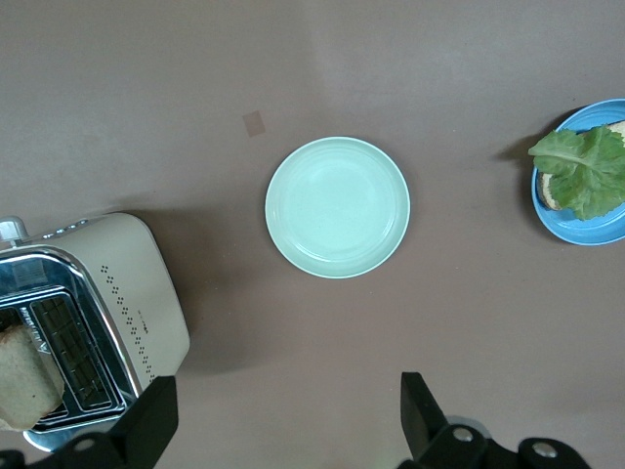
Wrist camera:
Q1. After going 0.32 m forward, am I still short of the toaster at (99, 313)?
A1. no

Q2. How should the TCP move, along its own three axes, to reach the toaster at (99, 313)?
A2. 0.216 m left, then 0.036 m down, then 0.226 m forward.

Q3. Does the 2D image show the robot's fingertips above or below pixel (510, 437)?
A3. Above.

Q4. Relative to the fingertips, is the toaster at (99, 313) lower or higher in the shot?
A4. Higher.

